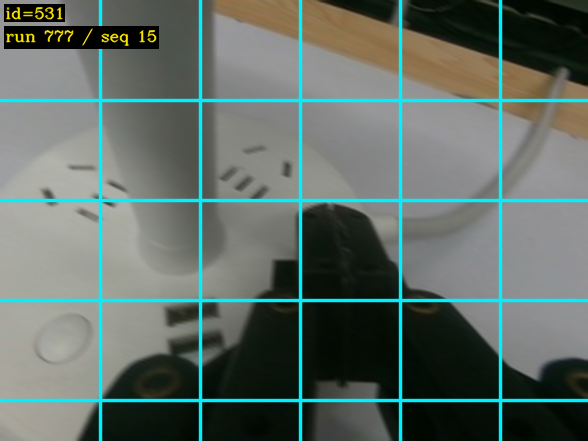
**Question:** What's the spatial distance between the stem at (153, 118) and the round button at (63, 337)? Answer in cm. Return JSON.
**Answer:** {"value_cm": 6}

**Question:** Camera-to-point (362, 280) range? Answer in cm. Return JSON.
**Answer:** {"value_cm": 7}

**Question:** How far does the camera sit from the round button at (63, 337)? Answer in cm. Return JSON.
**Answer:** {"value_cm": 9}

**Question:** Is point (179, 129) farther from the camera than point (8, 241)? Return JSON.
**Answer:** {"value": false}

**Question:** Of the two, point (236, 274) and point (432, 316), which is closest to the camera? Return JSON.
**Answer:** {"value": "point (432, 316)"}

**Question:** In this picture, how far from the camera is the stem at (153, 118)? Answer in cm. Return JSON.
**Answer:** {"value_cm": 7}

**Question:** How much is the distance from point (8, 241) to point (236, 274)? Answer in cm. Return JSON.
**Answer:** {"value_cm": 6}

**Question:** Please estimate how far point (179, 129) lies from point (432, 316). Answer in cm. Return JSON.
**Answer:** {"value_cm": 6}

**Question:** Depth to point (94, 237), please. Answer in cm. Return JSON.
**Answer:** {"value_cm": 11}

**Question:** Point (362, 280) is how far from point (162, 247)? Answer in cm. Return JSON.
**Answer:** {"value_cm": 5}

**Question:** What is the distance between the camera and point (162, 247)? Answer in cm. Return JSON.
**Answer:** {"value_cm": 10}

